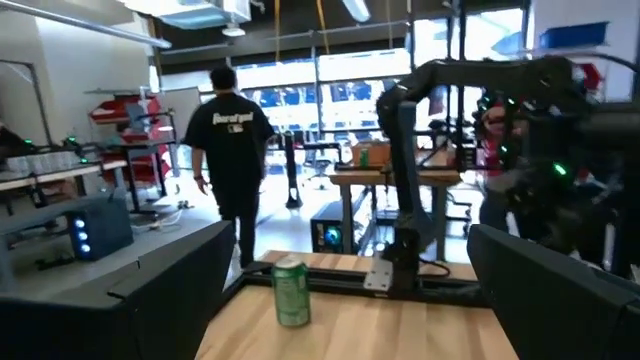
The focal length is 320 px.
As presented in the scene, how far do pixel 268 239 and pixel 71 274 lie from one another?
1910 millimetres

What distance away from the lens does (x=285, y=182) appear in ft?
16.784

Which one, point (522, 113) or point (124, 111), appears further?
point (124, 111)

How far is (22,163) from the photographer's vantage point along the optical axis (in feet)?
9.877

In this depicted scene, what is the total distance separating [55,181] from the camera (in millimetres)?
3480

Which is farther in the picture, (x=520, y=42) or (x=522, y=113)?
(x=520, y=42)

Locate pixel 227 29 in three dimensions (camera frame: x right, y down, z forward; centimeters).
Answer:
(-138.8, -222.3, 466.2)

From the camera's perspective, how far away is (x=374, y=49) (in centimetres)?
452.6

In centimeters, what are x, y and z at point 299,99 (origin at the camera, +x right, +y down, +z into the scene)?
(-34.6, -121.6, 472.2)

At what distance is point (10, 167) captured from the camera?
9.767 ft

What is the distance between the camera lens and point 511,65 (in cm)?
44.7

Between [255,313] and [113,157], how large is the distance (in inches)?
174.72

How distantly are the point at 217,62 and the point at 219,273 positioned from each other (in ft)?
18.508

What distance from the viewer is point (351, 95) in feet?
14.964

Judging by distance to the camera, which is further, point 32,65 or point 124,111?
point 124,111

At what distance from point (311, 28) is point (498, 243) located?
506.3 cm

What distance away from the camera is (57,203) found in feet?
11.434

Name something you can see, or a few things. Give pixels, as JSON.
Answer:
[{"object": "person walking away among benches", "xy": [230, 159]}]
